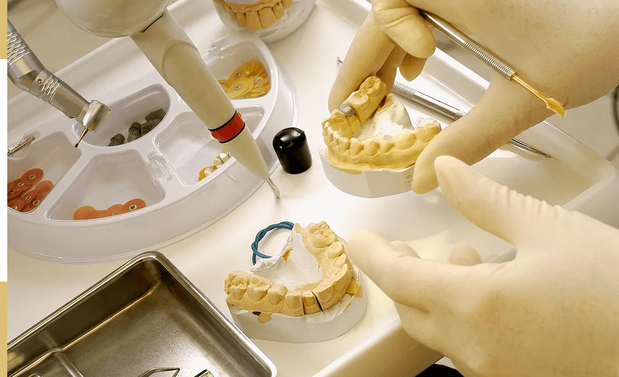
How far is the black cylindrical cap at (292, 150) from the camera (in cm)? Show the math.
Opposite edges: (284, 129), (302, 172)
Physical span ≈ 2.4 cm
Span in the image = √((302 - 284)² + (172 - 129)²) = 47 px
Focal length ≈ 890 px
Depth = focal length × physical span / span in the image = 890 × 2.4 / 47 = 45.4 cm
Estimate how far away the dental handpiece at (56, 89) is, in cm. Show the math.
Opposite edges: (7, 20), (106, 120)
Physical span ≈ 6.0 cm
Span in the image = √((106 - 7)² + (120 - 20)²) = 141 px
Depth = focal length × physical span / span in the image = 890 × 6.0 / 141 = 37.9 cm
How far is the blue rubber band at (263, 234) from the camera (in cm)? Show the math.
Opposite edges: (284, 221), (252, 264)
Physical span ≈ 2.6 cm
Span in the image = √((284 - 252)² + (264 - 221)²) = 54 px
Depth = focal length × physical span / span in the image = 890 × 2.6 / 54 = 42.9 cm
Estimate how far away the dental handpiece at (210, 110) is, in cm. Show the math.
Opposite edges: (146, 28), (279, 195)
Physical span ≈ 9.5 cm
Span in the image = √((279 - 146)² + (195 - 28)²) = 213 px
Depth = focal length × physical span / span in the image = 890 × 9.5 / 213 = 39.7 cm
